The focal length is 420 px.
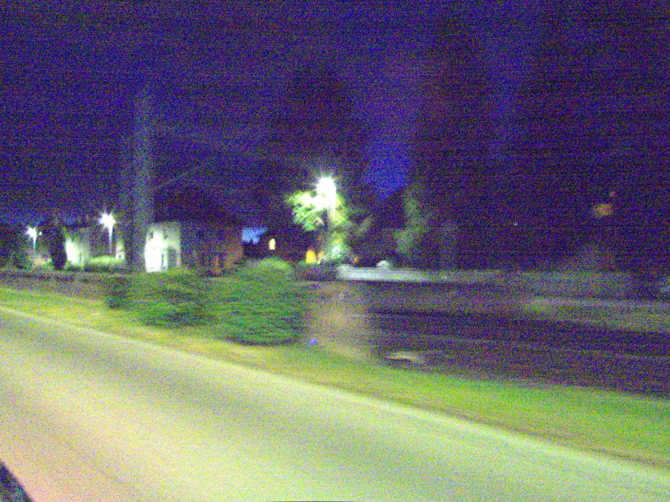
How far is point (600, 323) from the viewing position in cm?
1112

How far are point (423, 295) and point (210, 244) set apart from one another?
3515 cm

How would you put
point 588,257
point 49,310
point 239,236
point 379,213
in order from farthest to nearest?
point 239,236, point 379,213, point 588,257, point 49,310

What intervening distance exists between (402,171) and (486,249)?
5812mm

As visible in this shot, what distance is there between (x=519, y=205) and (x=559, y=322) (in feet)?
29.6

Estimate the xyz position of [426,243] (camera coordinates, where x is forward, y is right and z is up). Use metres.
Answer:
(21.92, 4.72, 0.38)

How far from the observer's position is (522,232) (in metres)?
21.8

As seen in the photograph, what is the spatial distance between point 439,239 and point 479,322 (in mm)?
8584

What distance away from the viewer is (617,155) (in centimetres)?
1726

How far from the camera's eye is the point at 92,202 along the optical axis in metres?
27.3

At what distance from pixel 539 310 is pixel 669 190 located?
27.6 ft

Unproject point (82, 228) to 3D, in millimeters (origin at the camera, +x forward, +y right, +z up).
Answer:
(60499, -37557, 3272)

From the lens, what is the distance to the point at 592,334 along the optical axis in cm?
941

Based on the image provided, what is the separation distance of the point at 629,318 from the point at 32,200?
1164 inches

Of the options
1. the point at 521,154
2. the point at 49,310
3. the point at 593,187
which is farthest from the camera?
the point at 521,154

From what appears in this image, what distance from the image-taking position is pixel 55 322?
9.23 m

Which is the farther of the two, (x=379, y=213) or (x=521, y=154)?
(x=379, y=213)

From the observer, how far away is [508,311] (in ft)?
43.2

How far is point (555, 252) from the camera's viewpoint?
21.1 metres

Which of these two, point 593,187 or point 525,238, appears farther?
point 525,238

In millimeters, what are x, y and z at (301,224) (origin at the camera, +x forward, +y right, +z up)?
(27062, -2194, 1682)

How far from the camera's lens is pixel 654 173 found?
17.5 metres

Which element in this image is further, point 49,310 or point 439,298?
point 439,298
